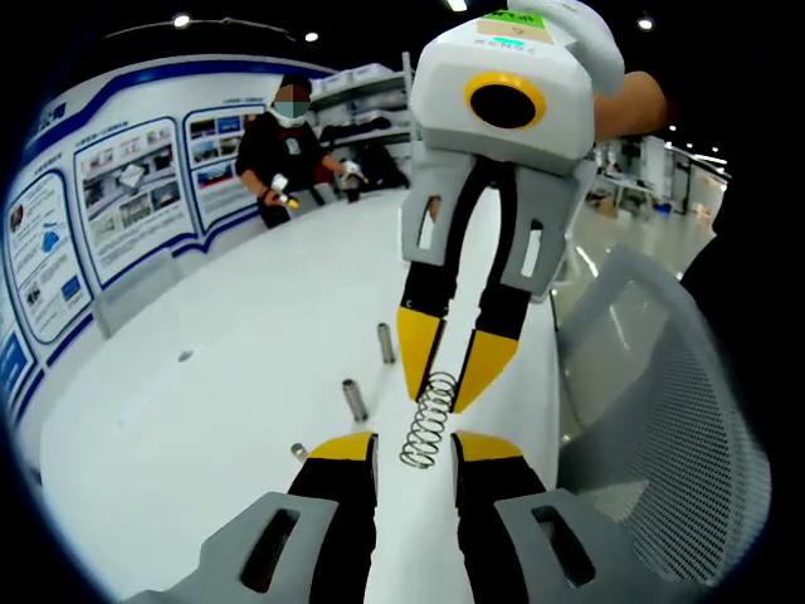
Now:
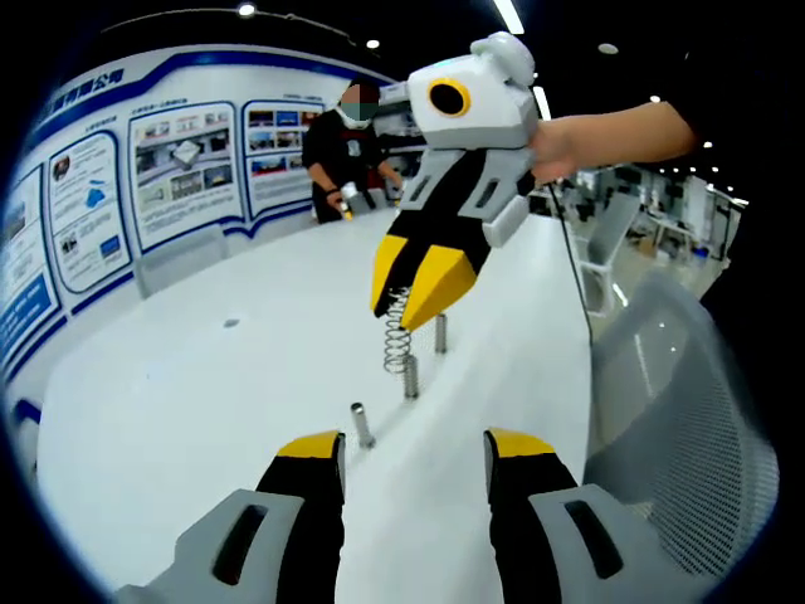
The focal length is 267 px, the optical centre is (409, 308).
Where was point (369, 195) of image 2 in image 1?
[315, 191]
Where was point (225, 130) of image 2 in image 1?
[168, 146]
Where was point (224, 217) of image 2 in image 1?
[176, 235]
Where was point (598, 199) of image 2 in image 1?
hidden
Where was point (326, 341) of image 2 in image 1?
[275, 363]
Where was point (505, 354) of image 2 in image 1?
[462, 352]
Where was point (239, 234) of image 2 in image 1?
[193, 251]
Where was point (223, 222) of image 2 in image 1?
[175, 241]
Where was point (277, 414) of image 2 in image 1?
[236, 451]
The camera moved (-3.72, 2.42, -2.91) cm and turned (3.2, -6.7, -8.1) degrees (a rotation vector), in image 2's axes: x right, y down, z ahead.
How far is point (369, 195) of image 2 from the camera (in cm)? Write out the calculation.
Match in image 1: (315, 191)
Lens distortion: too large to triangulate
Estimated depth ≈ 155.5 cm
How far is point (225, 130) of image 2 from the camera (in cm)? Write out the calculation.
Match in image 1: (168, 146)
Lens distortion: too large to triangulate
Estimated depth ≈ 140.2 cm
